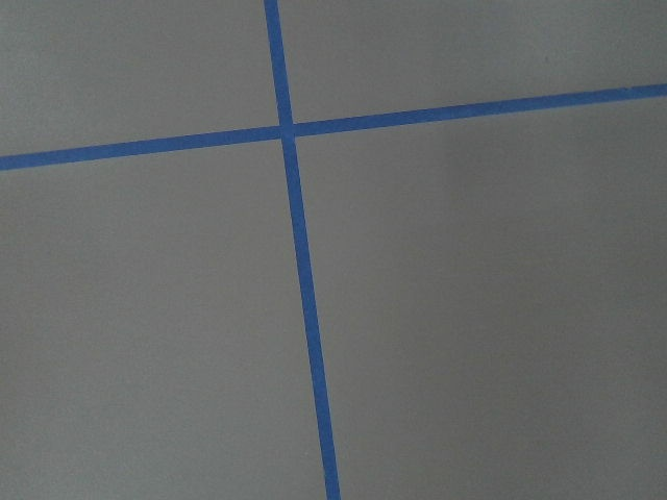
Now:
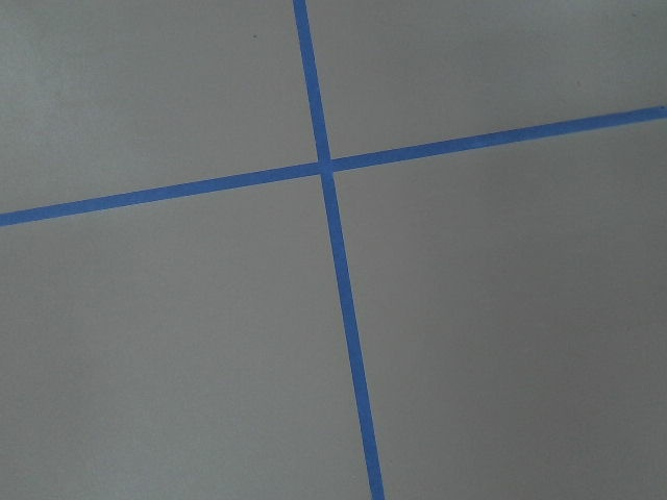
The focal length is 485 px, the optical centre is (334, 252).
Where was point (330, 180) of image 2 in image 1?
[292, 146]
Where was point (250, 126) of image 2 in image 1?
[207, 83]
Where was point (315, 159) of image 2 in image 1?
[276, 123]
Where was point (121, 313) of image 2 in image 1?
[58, 280]
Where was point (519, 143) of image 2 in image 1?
[486, 117]
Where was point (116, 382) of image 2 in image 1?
[51, 355]
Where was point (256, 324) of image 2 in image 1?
[208, 295]
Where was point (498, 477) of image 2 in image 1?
[453, 454]
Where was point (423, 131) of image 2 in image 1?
[390, 99]
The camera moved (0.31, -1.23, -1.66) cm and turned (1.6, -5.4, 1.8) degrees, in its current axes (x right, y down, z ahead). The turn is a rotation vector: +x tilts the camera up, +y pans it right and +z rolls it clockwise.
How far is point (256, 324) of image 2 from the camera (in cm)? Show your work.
Same point in image 1: (208, 295)
Lens distortion: small
Corrected for the turn = (208, 295) rotated by (-1.6, 5.4, -1.8) degrees = (257, 311)
Parallax in y = 311 − 324 = -13 px
Pixels from centre = 311 − 252 = 59 px
Depth = (focal length × move down − pixels from centre × move ahead) ÷ parallax = (485 × (-1.23) − 59 × (-1.66)) ÷ (-13) = (-596.55 − (-97.94)) ÷ (-13) = -498.61 ÷ (-13) = 38.4 cm
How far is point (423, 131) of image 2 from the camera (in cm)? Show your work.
Same point in image 1: (390, 99)
Lens distortion: small
Corrected for the turn = (390, 99) rotated by (-1.6, 5.4, -1.8) degrees = (432, 109)
Parallax in y = 109 − 131 = -22 px
Pixels from centre = 109 − 252 = -143 px
Depth = (focal length × move down − pixels from centre × move ahead) ÷ parallax = (485 × (-1.23) − (-143) × (-1.66)) ÷ (-22) = (-596.55 − 237.38) ÷ (-22) = -833.93 ÷ (-22) = 37.9 cm
